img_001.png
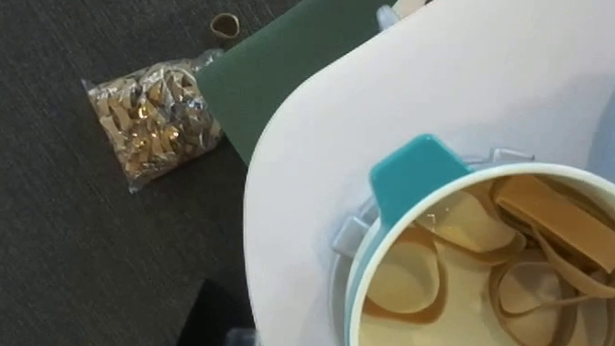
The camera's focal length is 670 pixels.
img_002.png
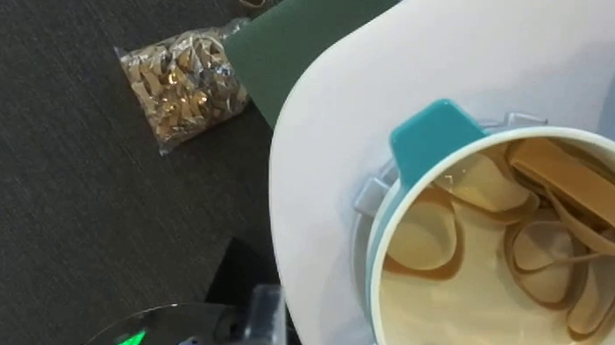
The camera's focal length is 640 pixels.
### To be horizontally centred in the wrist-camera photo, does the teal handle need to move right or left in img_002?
Left

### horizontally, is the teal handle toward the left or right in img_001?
Right

